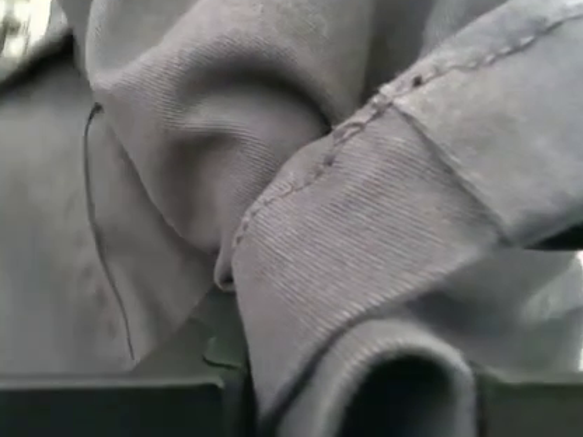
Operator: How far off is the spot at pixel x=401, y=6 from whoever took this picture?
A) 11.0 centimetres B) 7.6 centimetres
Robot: A
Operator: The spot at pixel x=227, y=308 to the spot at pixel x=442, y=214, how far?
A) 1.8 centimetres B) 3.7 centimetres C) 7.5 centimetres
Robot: B
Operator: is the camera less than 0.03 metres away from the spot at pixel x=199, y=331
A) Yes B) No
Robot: B
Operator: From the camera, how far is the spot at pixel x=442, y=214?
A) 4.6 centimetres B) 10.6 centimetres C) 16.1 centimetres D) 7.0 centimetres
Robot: D
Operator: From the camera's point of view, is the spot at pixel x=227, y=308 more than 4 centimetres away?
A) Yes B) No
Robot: A
